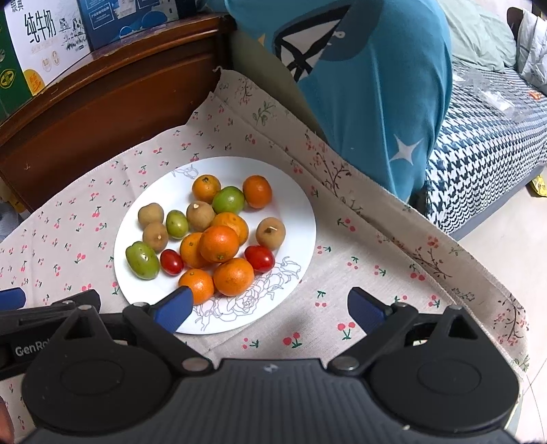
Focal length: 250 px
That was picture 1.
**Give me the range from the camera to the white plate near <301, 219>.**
9.5 in.

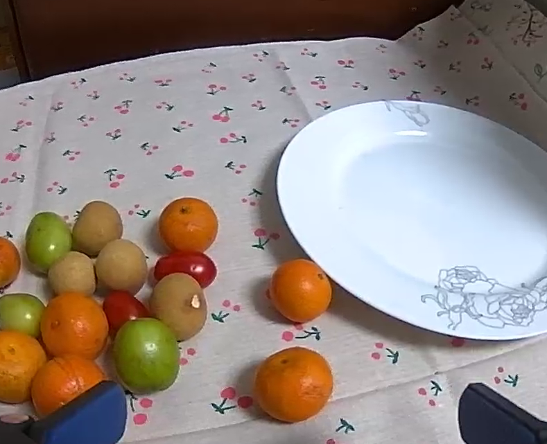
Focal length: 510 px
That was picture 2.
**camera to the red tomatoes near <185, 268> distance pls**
9.9 in.

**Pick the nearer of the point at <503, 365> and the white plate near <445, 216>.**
The point at <503, 365>.

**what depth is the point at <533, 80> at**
13.7 in.

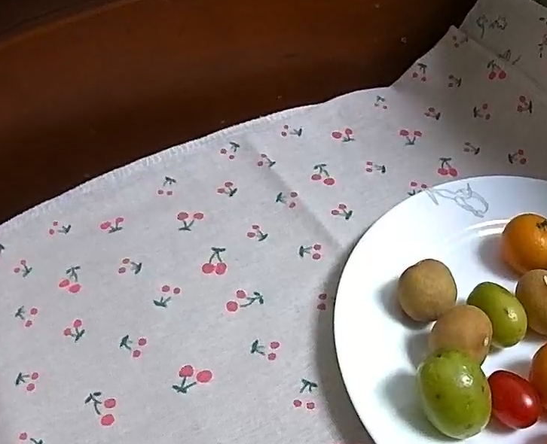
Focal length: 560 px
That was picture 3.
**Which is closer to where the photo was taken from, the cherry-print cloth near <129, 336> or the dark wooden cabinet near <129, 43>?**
The cherry-print cloth.

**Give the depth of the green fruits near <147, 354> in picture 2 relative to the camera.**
8.1 in.

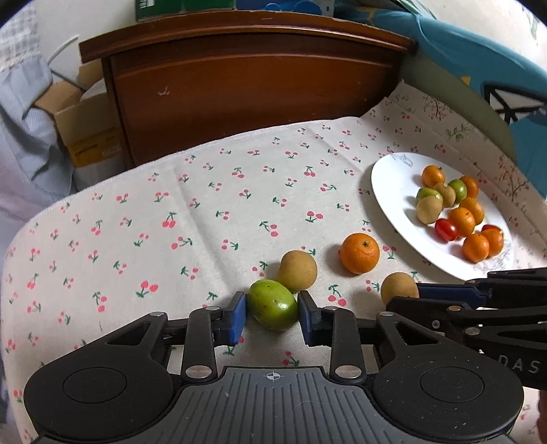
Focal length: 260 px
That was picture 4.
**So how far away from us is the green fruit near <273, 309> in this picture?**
5.8 in.

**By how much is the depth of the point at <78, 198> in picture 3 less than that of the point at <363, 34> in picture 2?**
5.2 in.

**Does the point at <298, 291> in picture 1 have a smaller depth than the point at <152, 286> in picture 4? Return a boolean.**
False

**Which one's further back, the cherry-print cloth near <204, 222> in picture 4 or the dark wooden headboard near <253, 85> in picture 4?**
The dark wooden headboard.

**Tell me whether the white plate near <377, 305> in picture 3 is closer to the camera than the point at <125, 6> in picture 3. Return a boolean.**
True

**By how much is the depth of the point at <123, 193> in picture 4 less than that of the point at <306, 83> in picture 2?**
6.8 in.

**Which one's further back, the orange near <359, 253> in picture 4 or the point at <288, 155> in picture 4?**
The point at <288, 155> in picture 4.

